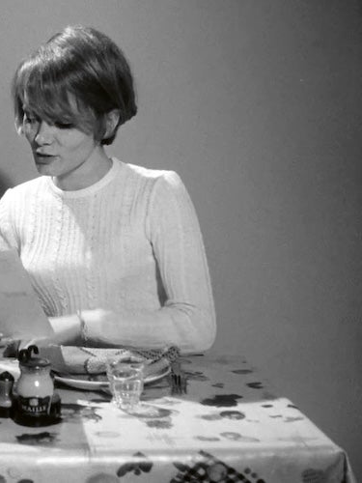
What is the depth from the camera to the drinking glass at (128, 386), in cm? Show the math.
Edge pixels: (126, 355), (126, 410)
Actual span across the view ≈ 6.9 cm
Apparent span = 410 − 355 = 55 px
Focal length ≈ 2320 px
Distance from the camera = focal length × actual span ÷ apparent span = 2320 × 6.9 ÷ 55 = 291.1 cm
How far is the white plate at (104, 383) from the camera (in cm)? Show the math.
Edge pixels: (56, 381), (170, 373)
Actual span across the view ≈ 14.6 cm
Apparent span = √((170 − 56)² + (381 − 373)²) = 114 px
Distance from the camera = focal length × actual span ÷ apparent span = 2320 × 14.6 ÷ 114 = 297.1 cm
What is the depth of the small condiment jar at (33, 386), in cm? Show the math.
Edge pixels: (35, 345), (35, 426)
Actual span across the view ≈ 9.9 cm
Apparent span = 426 − 345 = 81 px
Distance from the camera = focal length × actual span ÷ apparent span = 2320 × 9.9 ÷ 81 = 283.6 cm
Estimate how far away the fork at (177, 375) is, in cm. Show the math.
Edge pixels: (176, 360), (178, 394)
Actual span across the view ≈ 4.4 cm
Apparent span = √((178 − 176)² + (394 − 360)²) = 34 px
Distance from the camera = focal length × actual span ÷ apparent span = 2320 × 4.4 ÷ 34 = 300.2 cm
